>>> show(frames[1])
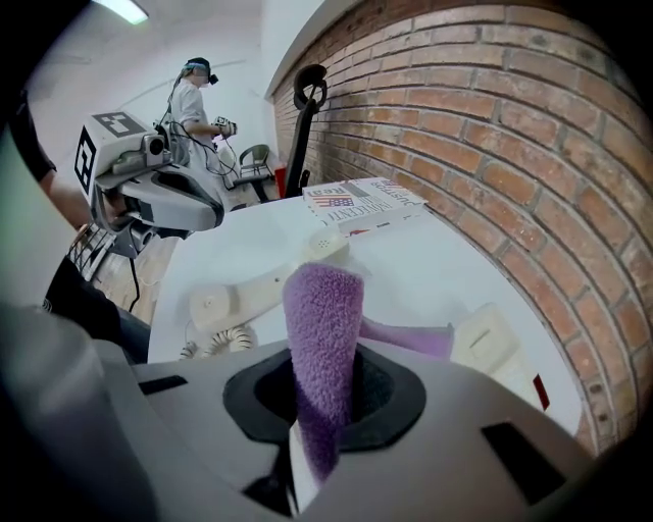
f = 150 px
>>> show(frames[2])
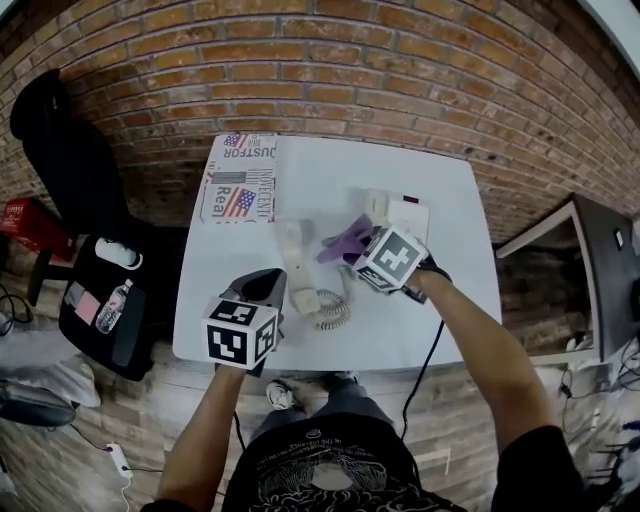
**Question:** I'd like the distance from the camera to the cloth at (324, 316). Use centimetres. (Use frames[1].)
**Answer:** 6.7 centimetres

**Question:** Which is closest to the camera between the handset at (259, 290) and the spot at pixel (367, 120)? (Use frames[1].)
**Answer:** the handset at (259, 290)

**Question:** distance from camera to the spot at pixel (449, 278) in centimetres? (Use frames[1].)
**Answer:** 20.9 centimetres

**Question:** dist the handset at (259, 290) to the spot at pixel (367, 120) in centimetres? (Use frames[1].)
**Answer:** 62.4 centimetres

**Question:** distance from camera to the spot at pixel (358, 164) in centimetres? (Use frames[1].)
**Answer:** 56.5 centimetres

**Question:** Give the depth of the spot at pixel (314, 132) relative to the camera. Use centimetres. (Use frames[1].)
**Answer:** 82.3 centimetres

